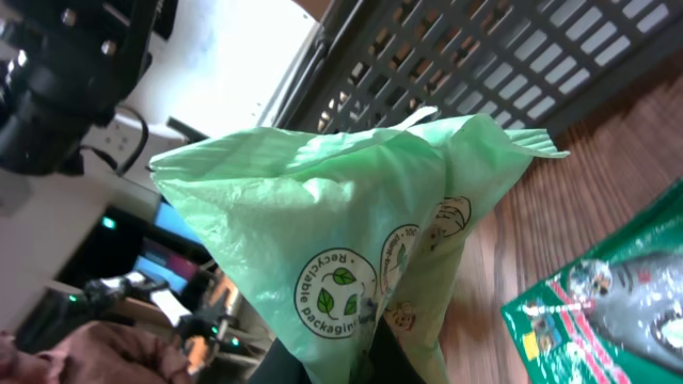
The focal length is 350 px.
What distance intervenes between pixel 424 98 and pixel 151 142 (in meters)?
0.40

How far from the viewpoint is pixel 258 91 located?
2.38 meters

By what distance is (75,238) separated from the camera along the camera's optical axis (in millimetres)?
2297

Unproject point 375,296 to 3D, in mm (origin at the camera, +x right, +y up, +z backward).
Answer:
(7, -20, -67)

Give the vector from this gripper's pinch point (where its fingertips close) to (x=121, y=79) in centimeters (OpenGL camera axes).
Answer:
(-13.6, 10.5, -12.0)

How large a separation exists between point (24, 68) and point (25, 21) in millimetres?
45

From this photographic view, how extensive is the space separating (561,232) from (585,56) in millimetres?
166

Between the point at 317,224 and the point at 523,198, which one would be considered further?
the point at 523,198

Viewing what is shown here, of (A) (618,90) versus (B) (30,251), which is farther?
(B) (30,251)

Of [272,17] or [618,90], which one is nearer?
[618,90]

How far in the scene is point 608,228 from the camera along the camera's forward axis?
0.971 feet

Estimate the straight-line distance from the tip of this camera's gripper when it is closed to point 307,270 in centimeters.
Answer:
3.8

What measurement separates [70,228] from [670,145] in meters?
2.89

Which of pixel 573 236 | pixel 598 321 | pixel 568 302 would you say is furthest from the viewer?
pixel 573 236

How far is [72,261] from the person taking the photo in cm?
221.7

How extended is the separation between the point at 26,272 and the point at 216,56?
181.6 cm

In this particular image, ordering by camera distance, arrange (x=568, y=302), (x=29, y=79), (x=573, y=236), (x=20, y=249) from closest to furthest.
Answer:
(x=29, y=79) → (x=568, y=302) → (x=573, y=236) → (x=20, y=249)

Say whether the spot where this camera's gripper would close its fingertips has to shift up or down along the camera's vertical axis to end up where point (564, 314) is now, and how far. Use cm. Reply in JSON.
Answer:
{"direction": "down", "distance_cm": 6.7}

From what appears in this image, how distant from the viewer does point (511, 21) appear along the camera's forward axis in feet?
0.97

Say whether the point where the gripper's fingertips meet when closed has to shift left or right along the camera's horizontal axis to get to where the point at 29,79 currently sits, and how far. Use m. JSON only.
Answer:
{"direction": "left", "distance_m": 0.197}

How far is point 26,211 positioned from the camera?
7.166 feet

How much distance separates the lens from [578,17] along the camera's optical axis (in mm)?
293

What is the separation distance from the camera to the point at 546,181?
0.38 meters

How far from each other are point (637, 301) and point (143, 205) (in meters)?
2.75

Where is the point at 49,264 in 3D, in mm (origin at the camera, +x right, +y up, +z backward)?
(-1866, -473, -2214)

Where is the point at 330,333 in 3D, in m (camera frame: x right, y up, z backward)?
(-0.001, -0.026, -0.064)

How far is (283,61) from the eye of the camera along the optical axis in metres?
2.31
